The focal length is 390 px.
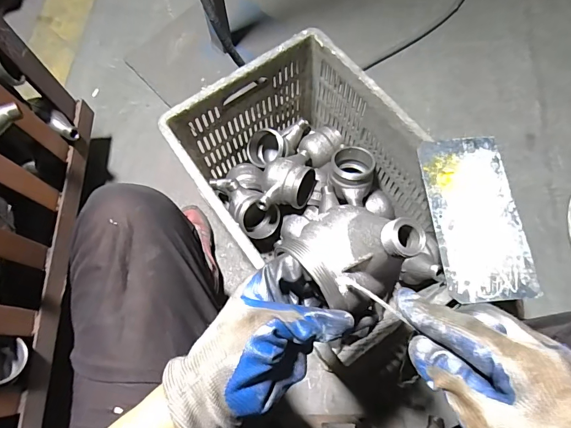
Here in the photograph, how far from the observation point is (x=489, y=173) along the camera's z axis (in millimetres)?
560

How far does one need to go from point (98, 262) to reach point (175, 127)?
329 mm

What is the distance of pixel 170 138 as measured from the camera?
596 mm

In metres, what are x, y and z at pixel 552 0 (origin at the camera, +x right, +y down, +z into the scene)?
(0.673, -0.539, 0.982)

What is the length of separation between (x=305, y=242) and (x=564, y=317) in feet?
1.266

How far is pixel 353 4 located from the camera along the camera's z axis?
1.009 m

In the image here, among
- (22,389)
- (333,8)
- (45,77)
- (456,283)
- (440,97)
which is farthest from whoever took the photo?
(333,8)

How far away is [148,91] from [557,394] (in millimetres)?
928

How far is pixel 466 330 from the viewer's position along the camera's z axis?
229mm

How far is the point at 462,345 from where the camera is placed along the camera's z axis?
0.747 ft

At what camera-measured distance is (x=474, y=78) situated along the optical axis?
93.6cm

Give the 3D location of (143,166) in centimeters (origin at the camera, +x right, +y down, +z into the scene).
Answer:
(-31.8, -10.5, 87.1)

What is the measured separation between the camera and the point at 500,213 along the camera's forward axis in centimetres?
54.1

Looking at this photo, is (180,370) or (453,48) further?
(453,48)

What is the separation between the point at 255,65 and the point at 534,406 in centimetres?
58.2

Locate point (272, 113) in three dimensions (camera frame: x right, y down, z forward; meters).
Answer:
(-0.026, -0.200, 0.770)

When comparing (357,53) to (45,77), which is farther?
(357,53)

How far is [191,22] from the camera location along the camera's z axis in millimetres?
934

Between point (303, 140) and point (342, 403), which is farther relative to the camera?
point (303, 140)

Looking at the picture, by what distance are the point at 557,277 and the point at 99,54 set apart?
3.746ft

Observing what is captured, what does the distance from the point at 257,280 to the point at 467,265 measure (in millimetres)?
344

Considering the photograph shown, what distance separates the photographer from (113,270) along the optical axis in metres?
0.337

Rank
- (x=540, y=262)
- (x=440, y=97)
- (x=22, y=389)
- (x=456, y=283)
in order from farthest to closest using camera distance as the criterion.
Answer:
1. (x=440, y=97)
2. (x=540, y=262)
3. (x=22, y=389)
4. (x=456, y=283)
